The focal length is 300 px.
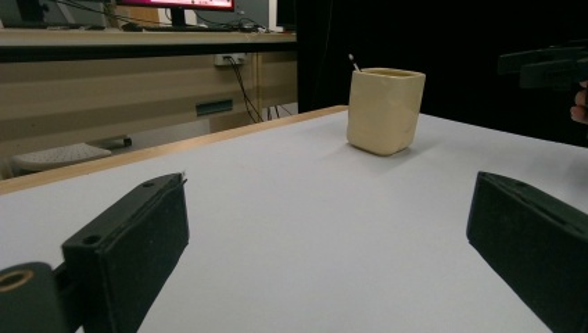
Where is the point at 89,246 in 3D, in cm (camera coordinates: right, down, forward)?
(-3.8, 1.5, 5.6)

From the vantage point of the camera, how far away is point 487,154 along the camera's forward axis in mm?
442

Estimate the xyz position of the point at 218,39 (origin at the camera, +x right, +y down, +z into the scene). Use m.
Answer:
(-0.321, -0.535, 1.264)

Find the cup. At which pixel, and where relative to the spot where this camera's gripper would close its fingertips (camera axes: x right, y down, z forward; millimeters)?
(384, 110), offset (108, -81, 279)

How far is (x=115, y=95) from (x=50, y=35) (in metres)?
0.289

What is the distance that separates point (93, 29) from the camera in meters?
1.274

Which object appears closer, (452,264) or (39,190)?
(452,264)

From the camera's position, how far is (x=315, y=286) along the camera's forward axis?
0.210m

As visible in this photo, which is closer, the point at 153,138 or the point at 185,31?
the point at 185,31

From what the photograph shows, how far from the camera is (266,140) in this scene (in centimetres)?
47.0

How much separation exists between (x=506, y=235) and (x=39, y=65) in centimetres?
141.9

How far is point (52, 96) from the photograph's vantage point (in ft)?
3.645

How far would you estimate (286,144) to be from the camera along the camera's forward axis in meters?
0.457

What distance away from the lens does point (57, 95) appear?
1.122 m

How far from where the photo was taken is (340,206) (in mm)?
305

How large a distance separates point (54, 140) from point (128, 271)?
1442mm

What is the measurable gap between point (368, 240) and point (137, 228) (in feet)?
0.718

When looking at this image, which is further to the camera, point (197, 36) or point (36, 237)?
point (197, 36)
